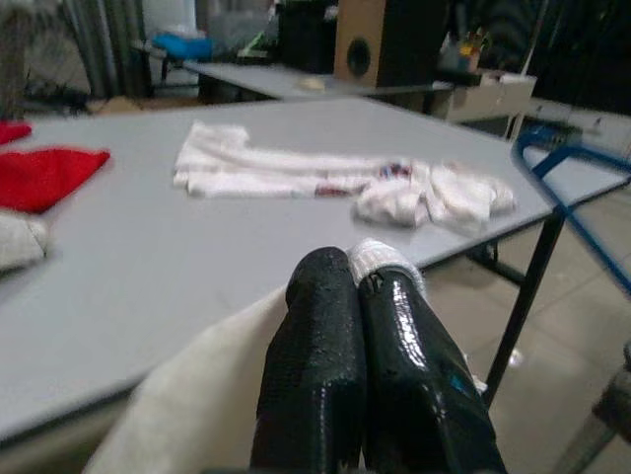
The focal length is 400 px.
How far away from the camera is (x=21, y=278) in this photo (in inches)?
12.91

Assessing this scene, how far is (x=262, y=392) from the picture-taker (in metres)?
0.06

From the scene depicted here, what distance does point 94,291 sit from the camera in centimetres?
32.1

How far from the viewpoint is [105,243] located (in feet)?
1.25

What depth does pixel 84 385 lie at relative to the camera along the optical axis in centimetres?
24.8

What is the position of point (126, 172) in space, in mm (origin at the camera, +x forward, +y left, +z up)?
(527, 250, 88)

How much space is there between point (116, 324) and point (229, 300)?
8.2 cm

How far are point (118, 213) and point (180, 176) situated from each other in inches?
4.16

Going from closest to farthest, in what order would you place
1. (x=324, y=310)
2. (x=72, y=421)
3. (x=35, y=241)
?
(x=324, y=310) < (x=72, y=421) < (x=35, y=241)

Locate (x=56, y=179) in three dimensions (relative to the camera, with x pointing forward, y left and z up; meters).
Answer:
(0.465, 0.302, 0.070)

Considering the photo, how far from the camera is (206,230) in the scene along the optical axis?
0.41 metres

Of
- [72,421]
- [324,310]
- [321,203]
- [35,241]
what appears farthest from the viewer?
[321,203]

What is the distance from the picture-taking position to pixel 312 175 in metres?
0.54

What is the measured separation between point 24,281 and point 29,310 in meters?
0.04

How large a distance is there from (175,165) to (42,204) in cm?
16.6

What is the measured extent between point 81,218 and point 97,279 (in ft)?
0.39

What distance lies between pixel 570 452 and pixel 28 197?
972 millimetres

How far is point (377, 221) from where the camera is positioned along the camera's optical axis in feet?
1.45

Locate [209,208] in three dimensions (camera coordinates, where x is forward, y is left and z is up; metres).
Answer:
(0.453, 0.121, 0.034)

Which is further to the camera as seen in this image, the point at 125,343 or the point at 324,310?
the point at 125,343

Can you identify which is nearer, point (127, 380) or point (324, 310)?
point (324, 310)

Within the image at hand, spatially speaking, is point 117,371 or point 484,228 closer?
point 117,371

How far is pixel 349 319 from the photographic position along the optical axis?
6.6 cm
